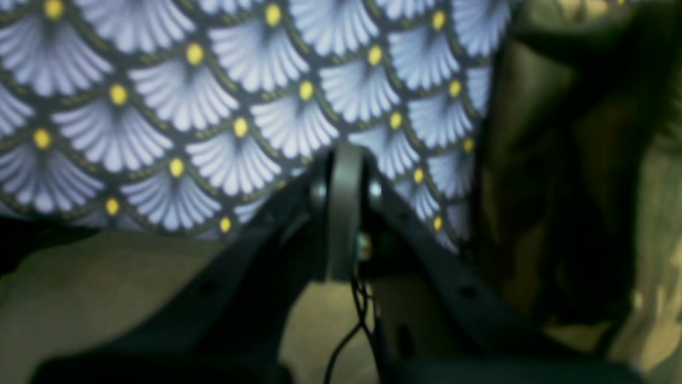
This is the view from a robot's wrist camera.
The distance between the lens and the floor located at (x=98, y=292) is 871 mm.
Measured point to point, the spot at (x=352, y=141) and the floor located at (x=98, y=292) are 1040 mm apart.
Relative to the spot at (x=18, y=86), the spot at (x=444, y=128) is further back by 42 mm.
The depth at the spot at (x=581, y=2) is 123 mm.
The z-distance from the camera to the spot at (x=439, y=156) is 144 mm.
Looking through the camera, the spot at (x=352, y=141) is about 130 mm away.
By my estimate, the spot at (x=73, y=71) is 99 mm from the camera.
From the lens, the spot at (x=312, y=190) is about 98 mm away.
